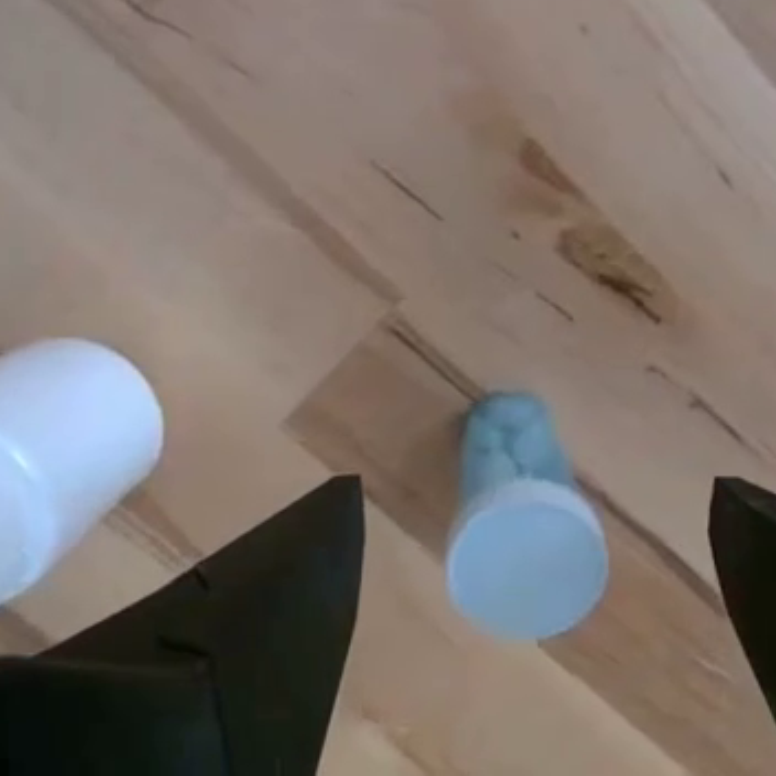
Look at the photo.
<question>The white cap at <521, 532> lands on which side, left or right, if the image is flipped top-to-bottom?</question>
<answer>Right</answer>
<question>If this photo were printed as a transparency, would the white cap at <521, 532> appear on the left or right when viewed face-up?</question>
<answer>Right</answer>
